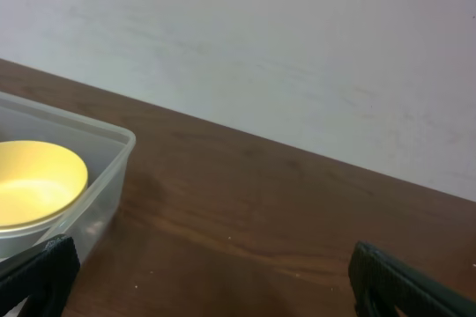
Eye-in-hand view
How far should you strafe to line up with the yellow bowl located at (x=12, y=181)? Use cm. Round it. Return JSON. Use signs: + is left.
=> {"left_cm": 20}
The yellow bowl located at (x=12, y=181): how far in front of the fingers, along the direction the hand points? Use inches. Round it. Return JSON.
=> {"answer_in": 7}
